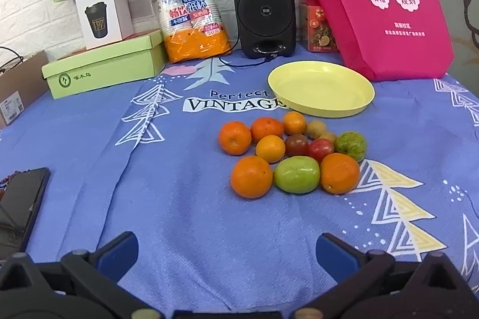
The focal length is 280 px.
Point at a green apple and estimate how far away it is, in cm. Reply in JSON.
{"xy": [297, 174], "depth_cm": 26.5}
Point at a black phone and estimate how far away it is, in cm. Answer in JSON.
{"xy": [15, 213], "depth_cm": 28.2}
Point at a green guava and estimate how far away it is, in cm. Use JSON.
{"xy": [350, 144], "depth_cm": 28.7}
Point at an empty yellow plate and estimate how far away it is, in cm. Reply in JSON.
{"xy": [321, 88], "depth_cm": 45.4}
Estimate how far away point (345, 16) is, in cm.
43.3
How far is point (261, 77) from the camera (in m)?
0.507
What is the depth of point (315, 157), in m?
0.296
